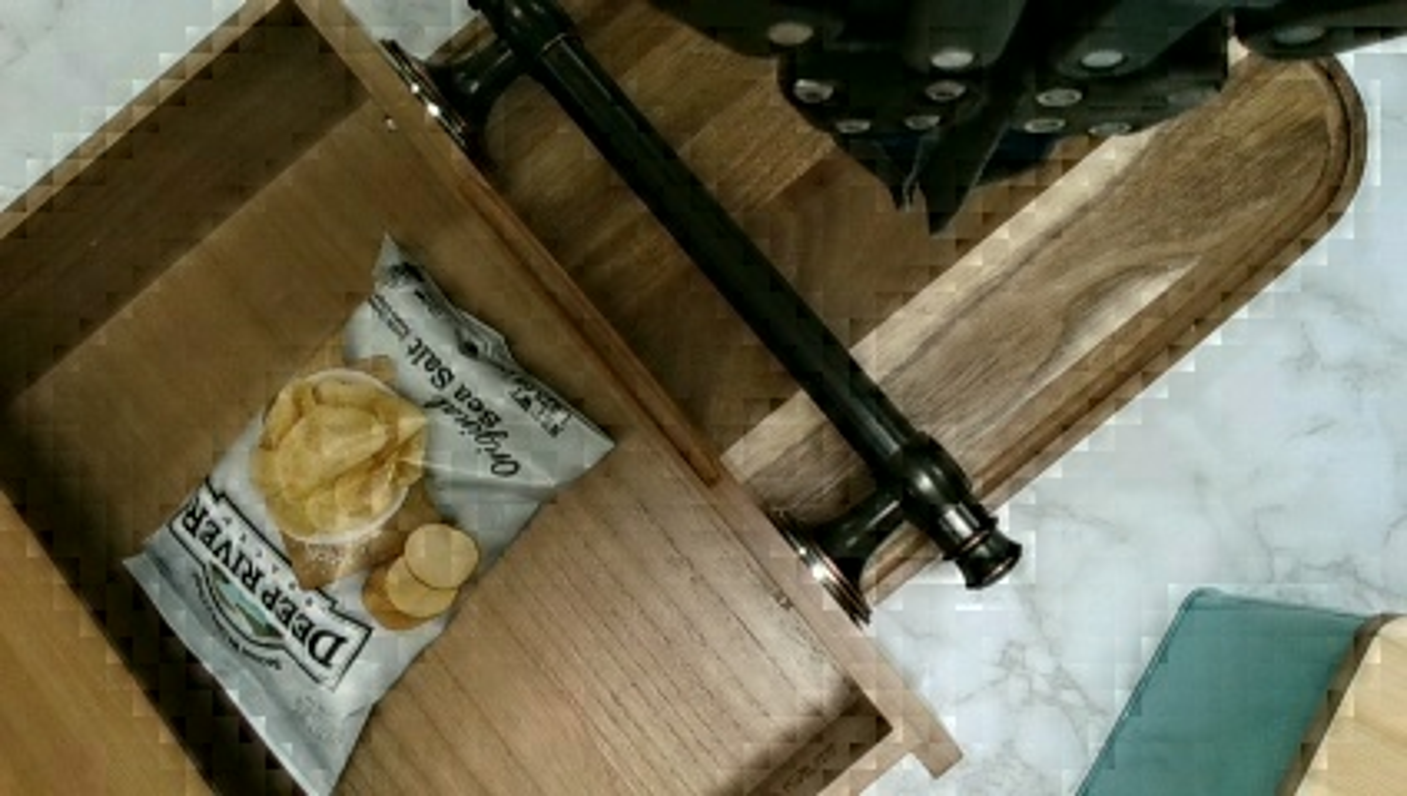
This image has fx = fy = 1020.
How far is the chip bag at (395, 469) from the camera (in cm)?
39.2
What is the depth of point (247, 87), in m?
0.404
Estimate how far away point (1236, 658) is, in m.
0.365
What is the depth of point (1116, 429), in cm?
43.9
